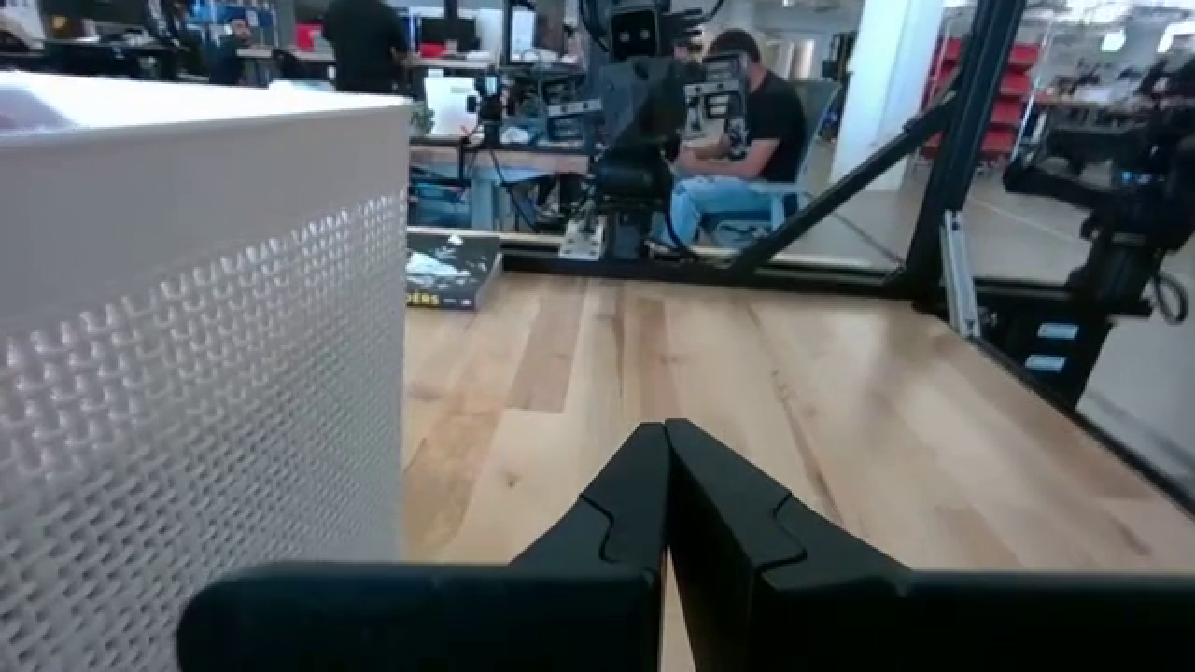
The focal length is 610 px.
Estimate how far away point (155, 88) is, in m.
0.206
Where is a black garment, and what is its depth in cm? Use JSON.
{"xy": [773, 101], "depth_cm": 266.8}
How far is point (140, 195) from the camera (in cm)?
8.8
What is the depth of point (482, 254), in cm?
72.0
